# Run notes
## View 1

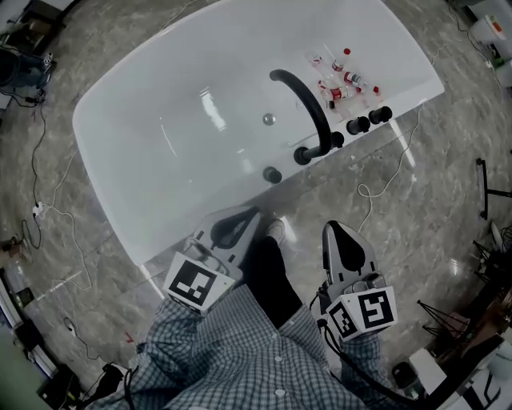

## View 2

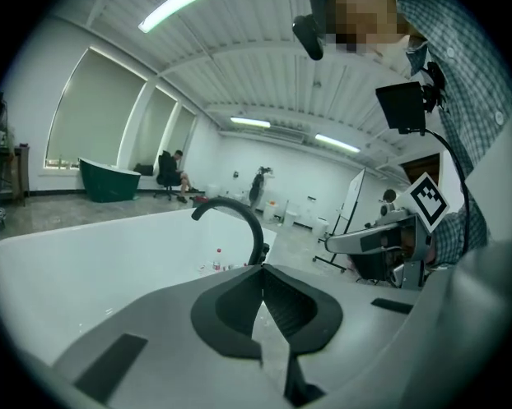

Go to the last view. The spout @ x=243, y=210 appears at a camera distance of 0.28 metres.
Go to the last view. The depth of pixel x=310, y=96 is 1.83 metres.
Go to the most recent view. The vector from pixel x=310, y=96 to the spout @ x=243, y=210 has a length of 2.84 metres.
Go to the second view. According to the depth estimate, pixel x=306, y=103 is 2.06 metres from the camera.
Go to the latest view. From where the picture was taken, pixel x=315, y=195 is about 3.96 metres away.
